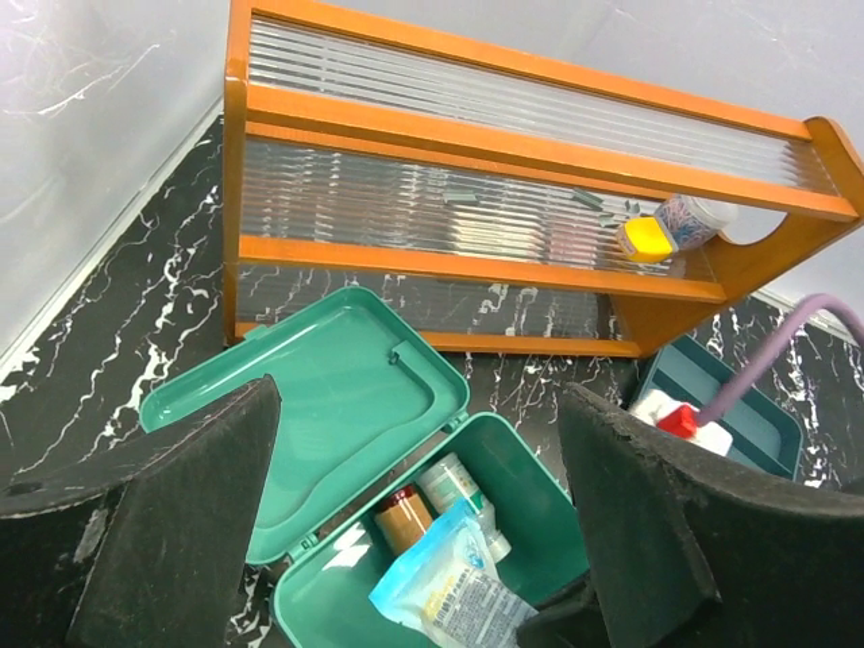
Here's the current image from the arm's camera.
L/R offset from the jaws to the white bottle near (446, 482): right by 2.2 cm
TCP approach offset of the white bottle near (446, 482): 11.4 cm
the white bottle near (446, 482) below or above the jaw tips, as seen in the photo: below
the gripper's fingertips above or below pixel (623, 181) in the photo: below
